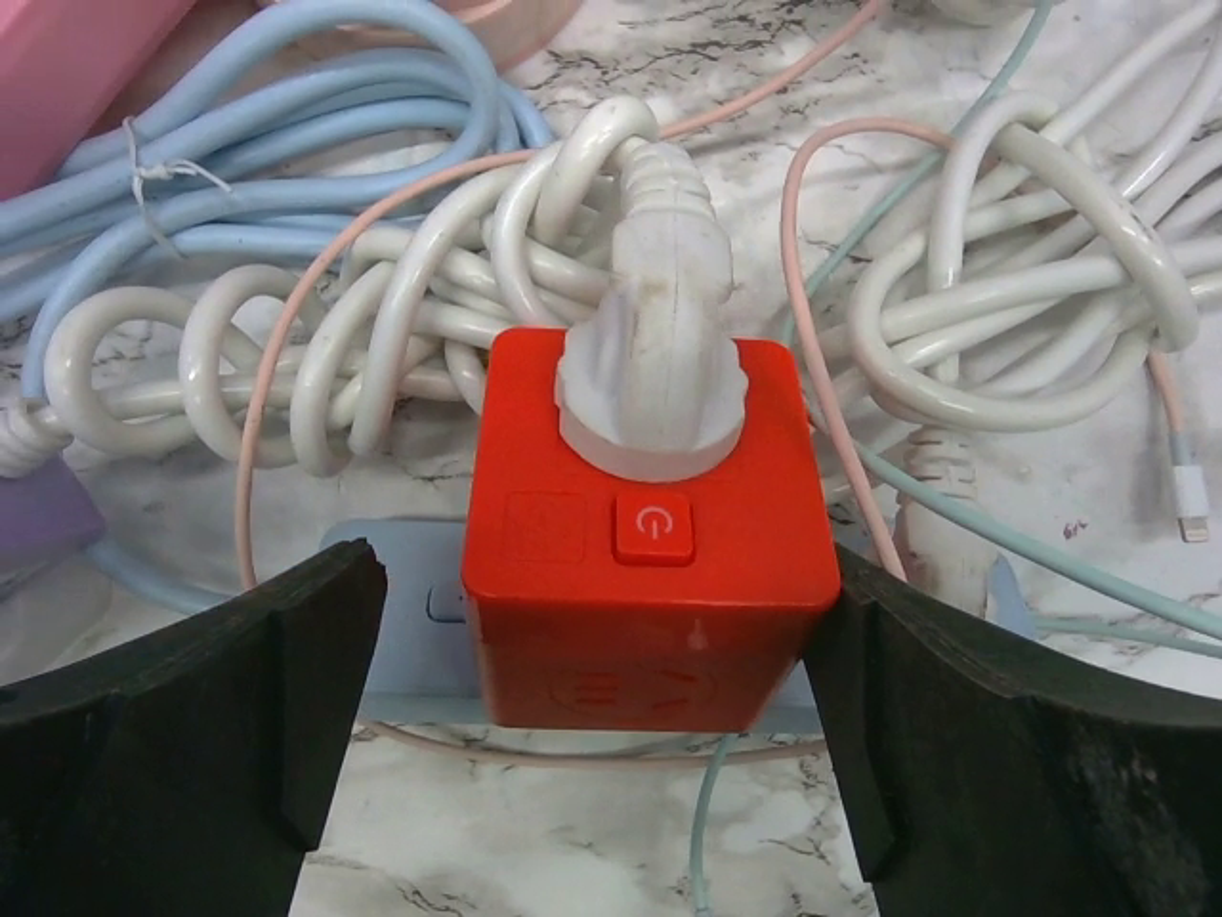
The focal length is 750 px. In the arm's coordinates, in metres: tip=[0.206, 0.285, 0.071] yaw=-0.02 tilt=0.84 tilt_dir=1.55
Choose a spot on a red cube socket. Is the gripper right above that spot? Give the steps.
Red cube socket: pixel (638, 606)
Going straight down, the gripper lands at: (585, 561)
Error right in the image: about 0.010 m
Error up in the image: about 0.000 m
Image right, in the arm's axes = (cos(yaw), sin(yaw)) = (cos(-0.02), sin(-0.02)) = (1.000, -0.020)
Image up, in the arm's axes = (-sin(yaw), cos(yaw)) = (0.020, 1.000)
Move = error right * image right + error up * image up = 0.010 * (1.000, -0.020) + 0.000 * (0.020, 1.000) = (0.010, 0.000) m
Goal = tip + move = (0.206, 0.285) + (0.010, 0.000) = (0.216, 0.285) m
Length of the move = sqrt(0.010^2 + 0.000^2) = 0.010 m
Lined up (within 0.02 m)? 0.010 < 0.02, so yes
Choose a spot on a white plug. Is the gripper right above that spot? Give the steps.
White plug: pixel (652, 381)
Going straight down, the gripper lands at: (585, 561)
Error right in the image: about 0.012 m
Error up in the image: about 0.032 m
Image right, in the arm's axes = (cos(yaw), sin(yaw)) = (cos(-0.02), sin(-0.02)) = (1.000, -0.020)
Image up, in the arm's axes = (-sin(yaw), cos(yaw)) = (0.020, 1.000)
Move = error right * image right + error up * image up = 0.012 * (1.000, -0.020) + 0.032 * (0.020, 1.000) = (0.013, 0.032) m
Goal = tip + move = (0.206, 0.285) + (0.013, 0.032) = (0.219, 0.317) m
Length of the move = sqrt(0.013^2 + 0.032^2) = 0.035 m
Lined up (within 0.02 m)? 0.035 >= 0.02, so no
